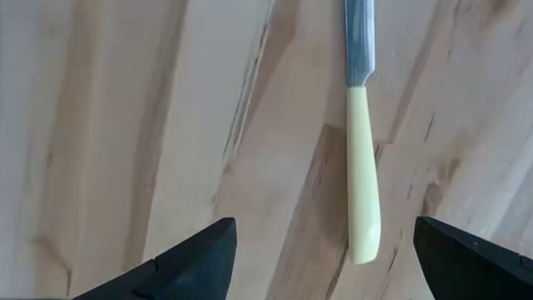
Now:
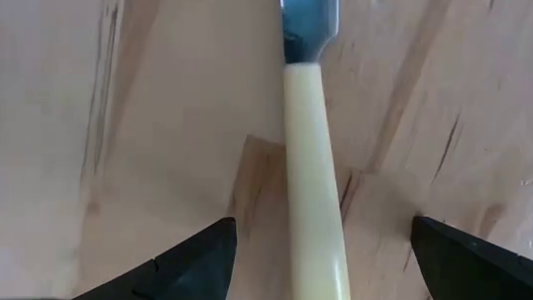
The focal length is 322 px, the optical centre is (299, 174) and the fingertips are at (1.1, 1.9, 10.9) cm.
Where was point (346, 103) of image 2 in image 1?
[377, 106]
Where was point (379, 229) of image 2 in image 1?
[395, 175]
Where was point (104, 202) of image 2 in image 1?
[236, 166]
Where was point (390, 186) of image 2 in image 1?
[400, 151]
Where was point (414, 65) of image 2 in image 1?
[412, 85]
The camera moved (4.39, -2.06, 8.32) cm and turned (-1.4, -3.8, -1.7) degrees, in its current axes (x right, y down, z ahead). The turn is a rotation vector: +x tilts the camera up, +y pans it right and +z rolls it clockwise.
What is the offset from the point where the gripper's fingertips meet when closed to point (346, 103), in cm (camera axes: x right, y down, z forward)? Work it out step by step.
In image 1: (377, 106)
Lens distortion: small
With the camera's turn undone = (377, 106) rotated by (1.4, 3.8, 1.7) degrees = (403, 99)
Shift in x = 403 - 346 = 57 px
Pixels from centre = 403 - 299 = 104 px
Depth = (focal length * move right - pixels from centre * move ahead) / shift = (322 * 4.39 - 104 * 8.32) / 57 = (1413.58 - 865.28) / 57 = 548.3 / 57 = 9.6 cm
Right of the camera = (x - centre x) * depth / focal length = (346 - 299) * 9.6 / 322 = 1.4 cm
Down from the camera = (y - centre y) * depth / focal length = (103 - 174) * 9.6 / 322 = -2.1 cm
From the fingertips = (right, down, depth) - fingertips = (1.4, -2.1, 9.6) - (1.1, 1.9, 10.9) = (0.3, -4.0, -1.3) cm
Would the fingertips close on that exact spot? no
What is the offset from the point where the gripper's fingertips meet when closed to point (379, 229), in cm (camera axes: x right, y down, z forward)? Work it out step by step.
In image 1: (395, 175)
Lens distortion: small
With the camera's turn undone = (395, 175) rotated by (1.4, 3.8, 1.7) degrees = (419, 170)
Shift in y = 170 - 229 = -59 px
Pixels from centre = 170 - 174 = -4 px
Depth = (focal length * move down - pixels from centre * move ahead) / shift = (322 * (-2.06) - (-4) * 8.32) / (-59) = (-663.32 - (-33.28)) / (-59) = -630.04 / (-59) = 10.7 cm
Right of the camera = (x - centre x) * depth / focal length = (379 - 299) * 10.7 / 322 = 2.7 cm
Down from the camera = (y - centre y) * depth / focal length = (229 - 174) * 10.7 / 322 = 1.8 cm
From the fingertips = (right, down, depth) - fingertips = (2.7, 1.8, 10.7) - (1.1, 1.9, 10.9) = (1.6, -0.1, -0.2) cm
Would the fingertips close on that exact spot? yes
